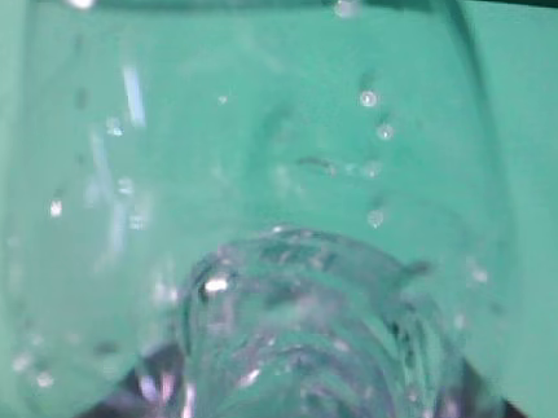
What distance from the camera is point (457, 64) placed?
0.360 metres

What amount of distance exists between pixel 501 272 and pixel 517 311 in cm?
1.9

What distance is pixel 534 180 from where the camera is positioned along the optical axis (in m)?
0.289

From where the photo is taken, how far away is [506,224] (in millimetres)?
270

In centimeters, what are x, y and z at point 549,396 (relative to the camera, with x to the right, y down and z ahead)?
(8.9, 6.2, 21.3)

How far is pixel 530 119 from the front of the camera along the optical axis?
1.058 ft

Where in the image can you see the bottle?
[263,203]

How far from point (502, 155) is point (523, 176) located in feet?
0.055

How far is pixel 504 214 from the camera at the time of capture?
27.4cm

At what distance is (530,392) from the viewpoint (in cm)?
21.5

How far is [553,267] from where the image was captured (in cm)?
25.2

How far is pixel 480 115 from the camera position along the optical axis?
12.87 inches

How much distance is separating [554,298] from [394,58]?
17.0 centimetres

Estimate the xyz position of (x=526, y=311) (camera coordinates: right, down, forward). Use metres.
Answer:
(0.092, 0.038, 0.238)
